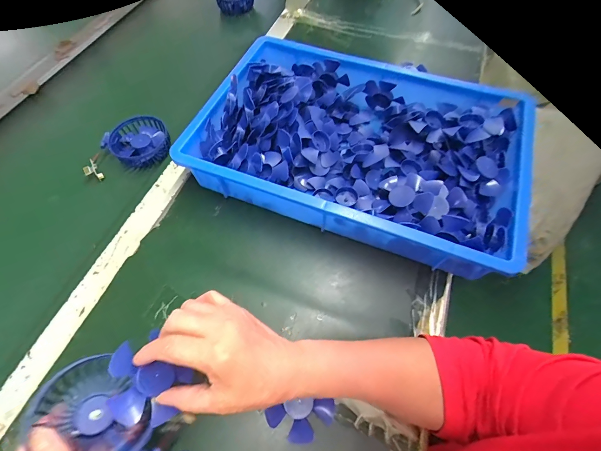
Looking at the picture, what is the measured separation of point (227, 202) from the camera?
457 millimetres

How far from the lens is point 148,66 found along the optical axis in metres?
0.59

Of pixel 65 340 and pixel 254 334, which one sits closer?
pixel 254 334

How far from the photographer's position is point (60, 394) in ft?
0.85

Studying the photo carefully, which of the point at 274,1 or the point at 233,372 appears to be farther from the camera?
the point at 274,1

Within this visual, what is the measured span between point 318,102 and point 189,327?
408mm

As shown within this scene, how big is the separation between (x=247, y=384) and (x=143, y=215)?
0.30m

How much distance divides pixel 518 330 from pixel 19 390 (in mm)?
1475

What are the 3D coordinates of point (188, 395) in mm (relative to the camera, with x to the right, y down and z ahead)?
(-90, 137, 245)

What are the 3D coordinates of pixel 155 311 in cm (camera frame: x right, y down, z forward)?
(-17.4, 10.3, 36.4)

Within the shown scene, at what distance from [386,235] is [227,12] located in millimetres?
653

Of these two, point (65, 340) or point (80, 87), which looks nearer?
point (65, 340)

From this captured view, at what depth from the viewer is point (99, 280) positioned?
38.6 cm

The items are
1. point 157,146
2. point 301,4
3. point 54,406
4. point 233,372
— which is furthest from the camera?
point 301,4

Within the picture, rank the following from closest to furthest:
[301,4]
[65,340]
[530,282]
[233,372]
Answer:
1. [233,372]
2. [65,340]
3. [301,4]
4. [530,282]

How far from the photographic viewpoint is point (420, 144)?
448mm

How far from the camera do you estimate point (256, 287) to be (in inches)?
15.37

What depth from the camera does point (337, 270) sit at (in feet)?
1.33

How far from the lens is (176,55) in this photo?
0.61 meters

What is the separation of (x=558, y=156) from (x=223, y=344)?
0.60 meters

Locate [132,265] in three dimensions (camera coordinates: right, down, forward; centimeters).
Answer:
(-21.9, 5.2, 39.5)

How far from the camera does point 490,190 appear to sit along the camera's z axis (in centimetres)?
36.7

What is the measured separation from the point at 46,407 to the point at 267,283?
0.768ft
